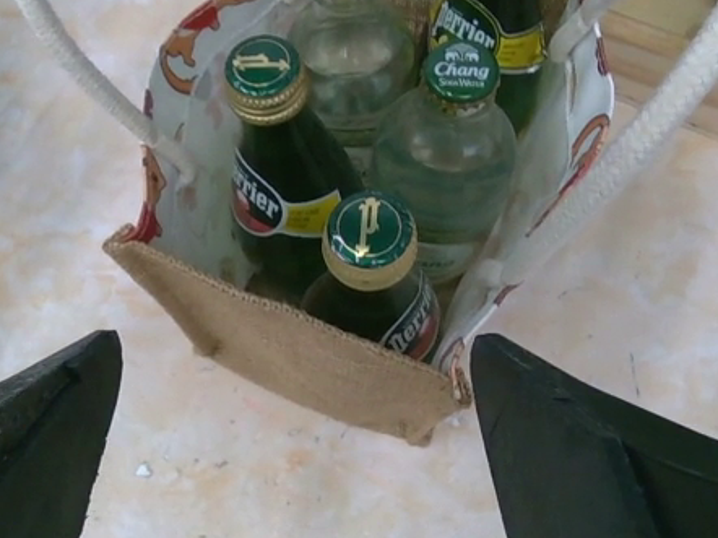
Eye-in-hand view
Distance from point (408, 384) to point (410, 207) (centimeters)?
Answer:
Approximately 8.6 centimeters.
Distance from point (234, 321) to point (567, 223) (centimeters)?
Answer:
Approximately 14.1 centimeters.
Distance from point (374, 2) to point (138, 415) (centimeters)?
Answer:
Approximately 25.0 centimeters.
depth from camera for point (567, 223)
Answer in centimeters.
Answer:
Close to 17.8 centimeters.
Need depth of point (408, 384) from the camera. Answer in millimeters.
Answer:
About 228 millimeters from the camera.
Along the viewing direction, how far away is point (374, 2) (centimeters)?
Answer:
About 25.9 centimeters.
